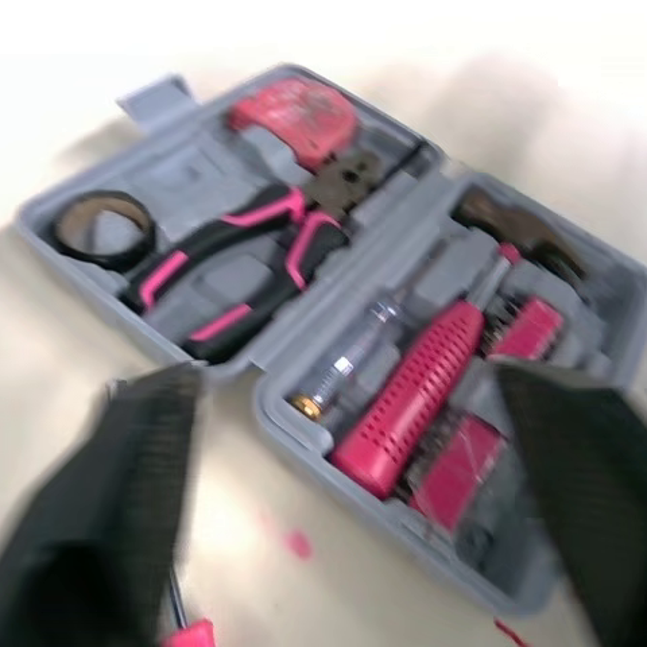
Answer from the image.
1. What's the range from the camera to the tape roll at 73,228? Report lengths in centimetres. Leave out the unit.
21.0
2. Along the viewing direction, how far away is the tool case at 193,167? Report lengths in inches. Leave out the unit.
9.8
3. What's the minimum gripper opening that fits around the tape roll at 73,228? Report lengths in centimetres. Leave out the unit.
4.1
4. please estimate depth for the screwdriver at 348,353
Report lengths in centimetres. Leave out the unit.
20.4
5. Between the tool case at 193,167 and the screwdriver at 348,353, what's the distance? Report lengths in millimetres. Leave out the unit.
119
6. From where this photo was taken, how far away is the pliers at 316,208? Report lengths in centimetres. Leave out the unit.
24.6
